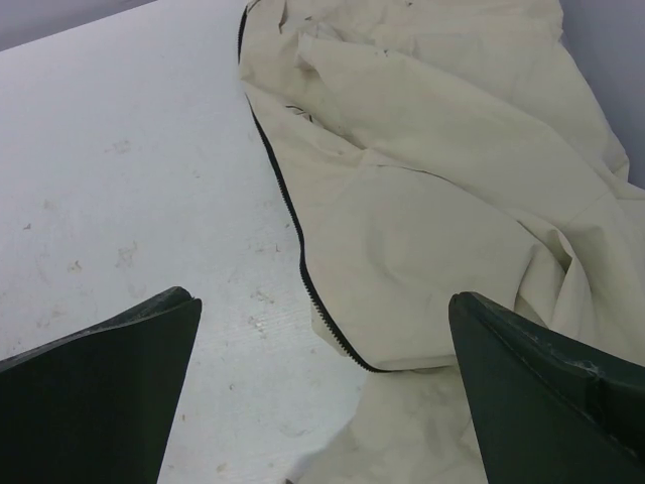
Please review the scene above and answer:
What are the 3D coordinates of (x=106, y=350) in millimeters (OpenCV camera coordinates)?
(-46, 23, 94)

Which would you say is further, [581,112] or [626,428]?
[581,112]

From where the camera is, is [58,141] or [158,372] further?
[58,141]

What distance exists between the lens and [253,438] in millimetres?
456

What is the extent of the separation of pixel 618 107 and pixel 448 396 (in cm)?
35.0

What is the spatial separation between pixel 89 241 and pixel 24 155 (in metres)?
0.169

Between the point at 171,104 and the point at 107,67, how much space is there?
0.400 ft

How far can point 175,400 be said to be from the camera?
13.3cm

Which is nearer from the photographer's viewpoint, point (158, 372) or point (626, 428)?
point (626, 428)

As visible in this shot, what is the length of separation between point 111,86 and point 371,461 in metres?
0.557

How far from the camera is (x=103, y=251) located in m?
0.537

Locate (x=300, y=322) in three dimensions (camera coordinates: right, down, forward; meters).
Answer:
(-0.023, 0.086, 0.472)

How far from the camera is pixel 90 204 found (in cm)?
55.5

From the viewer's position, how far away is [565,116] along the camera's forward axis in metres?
0.413

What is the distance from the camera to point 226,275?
499mm

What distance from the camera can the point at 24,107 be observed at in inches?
24.00

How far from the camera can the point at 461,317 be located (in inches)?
5.46

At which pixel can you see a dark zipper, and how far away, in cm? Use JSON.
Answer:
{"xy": [295, 223], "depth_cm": 46.1}
